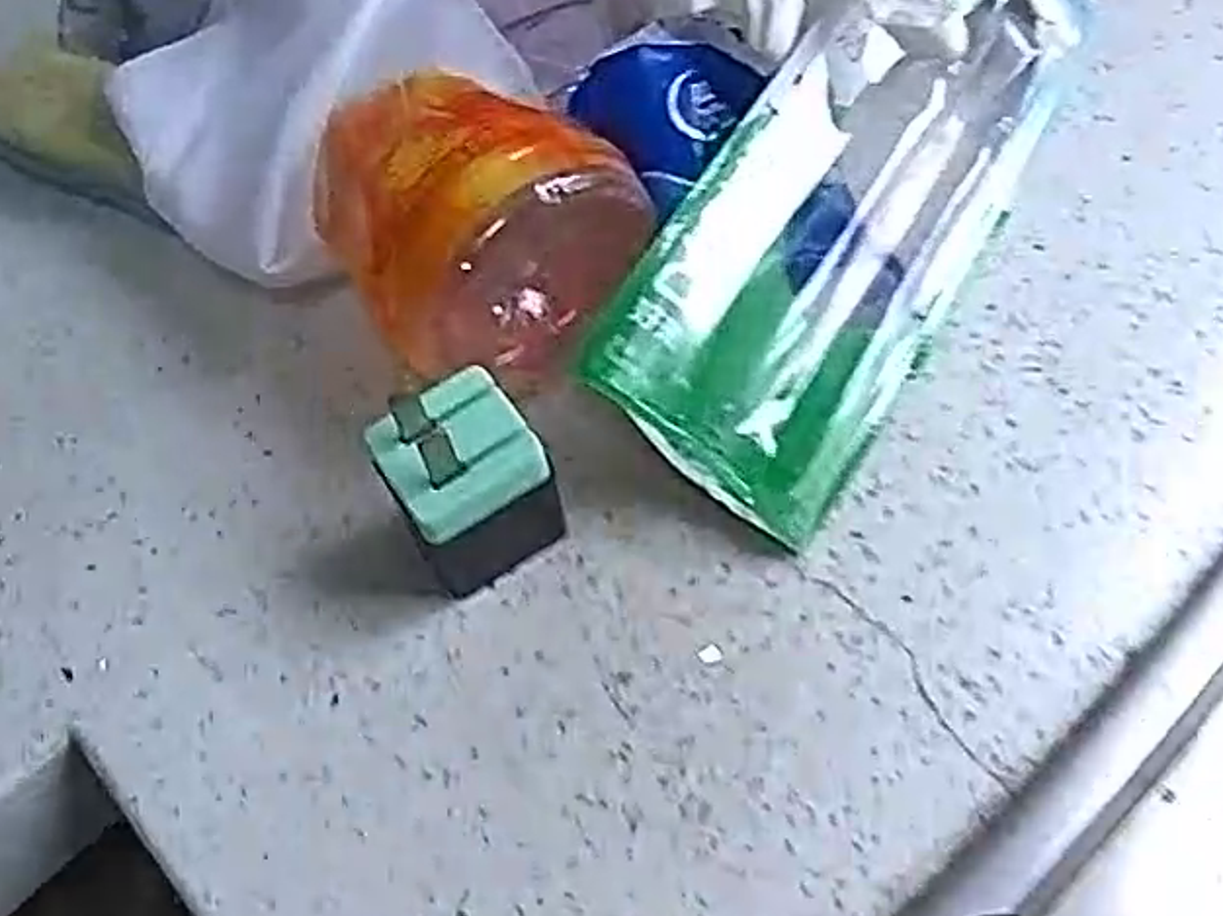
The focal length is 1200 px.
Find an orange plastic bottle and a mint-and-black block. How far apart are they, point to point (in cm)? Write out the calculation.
Orange plastic bottle: pixel (479, 217), depth ≈ 21.9 cm
Mint-and-black block: pixel (469, 481), depth ≈ 22.0 cm
Offset across the image ≈ 5.1 cm
Depth offset = 22.0 − 21.9 = 0.1 cm
Distance = √(offset across the image² + depth offset²) = √(5.1² + 0.1²) = 5.1 cm
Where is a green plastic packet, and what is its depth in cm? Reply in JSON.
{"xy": [811, 266], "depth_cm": 23.9}
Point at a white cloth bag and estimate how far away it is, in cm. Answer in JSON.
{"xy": [254, 120], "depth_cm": 26.5}
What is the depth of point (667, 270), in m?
0.230
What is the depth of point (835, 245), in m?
0.241
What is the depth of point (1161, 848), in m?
0.204
